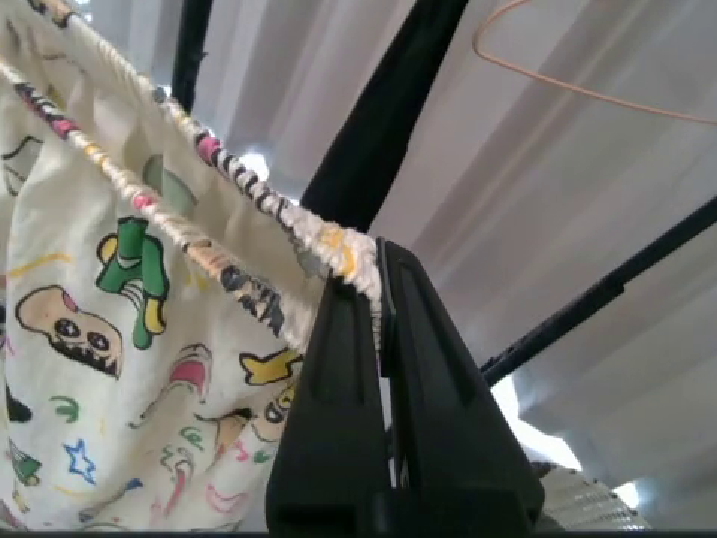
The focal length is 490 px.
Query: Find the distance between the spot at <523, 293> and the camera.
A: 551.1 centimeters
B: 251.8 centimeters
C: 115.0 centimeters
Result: C
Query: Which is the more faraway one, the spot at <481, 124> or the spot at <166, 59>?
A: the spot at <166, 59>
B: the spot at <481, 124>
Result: A
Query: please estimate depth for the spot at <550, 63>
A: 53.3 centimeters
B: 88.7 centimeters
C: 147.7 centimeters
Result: B
